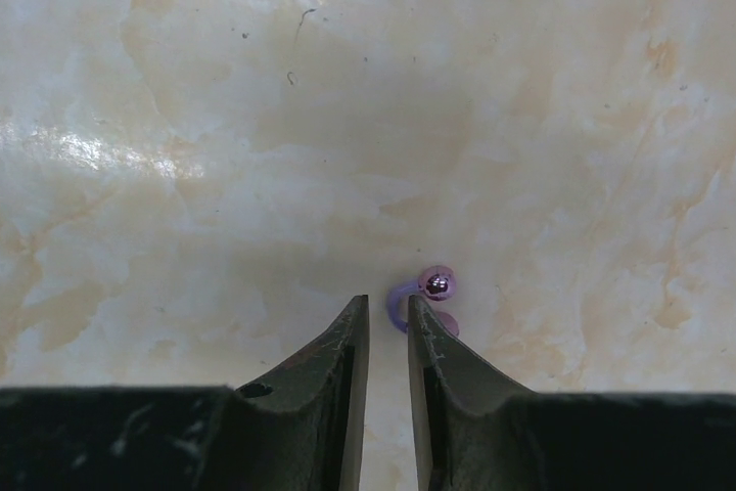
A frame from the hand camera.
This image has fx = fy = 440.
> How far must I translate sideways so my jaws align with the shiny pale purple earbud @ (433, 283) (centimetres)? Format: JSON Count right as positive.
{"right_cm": 1.7}
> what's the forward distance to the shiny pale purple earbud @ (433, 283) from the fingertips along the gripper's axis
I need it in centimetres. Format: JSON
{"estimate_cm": 1.5}
